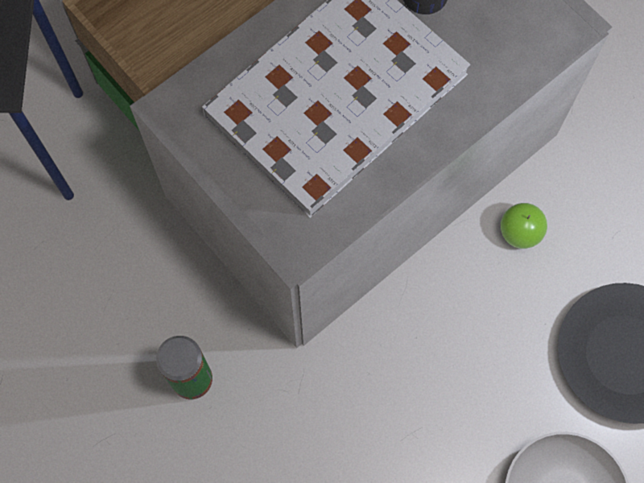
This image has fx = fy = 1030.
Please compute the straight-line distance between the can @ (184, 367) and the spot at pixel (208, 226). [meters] 0.18
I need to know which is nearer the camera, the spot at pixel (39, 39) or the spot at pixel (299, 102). spot at pixel (299, 102)
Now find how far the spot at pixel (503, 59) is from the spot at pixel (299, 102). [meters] 0.24
